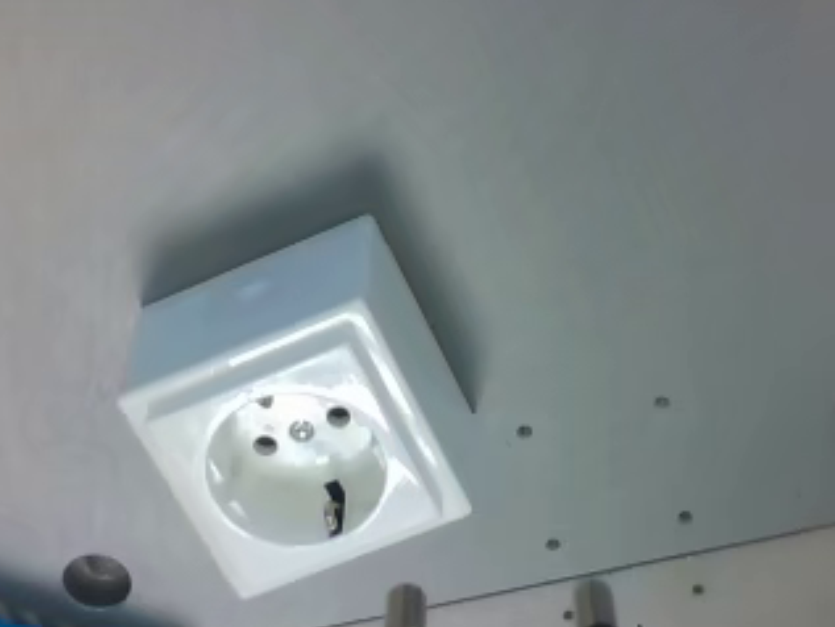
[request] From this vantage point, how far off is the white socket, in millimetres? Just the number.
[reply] 349
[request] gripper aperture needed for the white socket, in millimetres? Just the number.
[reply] 73
